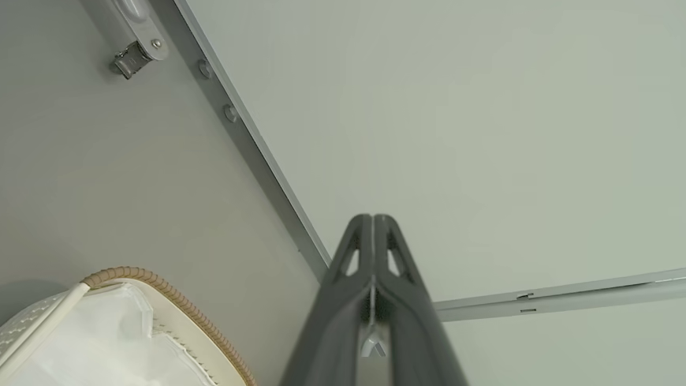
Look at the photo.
[request] Is the separation between point (623,135) and the camera under 80 centimetres? (Y/N)
[reply] Y
[request] Depth reading at point (69,32) (cm)? No need to be exact. Just the number.
[reply] 54
[request] the depth at point (504,207) (cm)? No need to be exact. Just the number.
[reply] 71
[request] How far is point (106,126) from me, looking through this camera (cm)? No need to be exact. Just the number.
[reply] 56
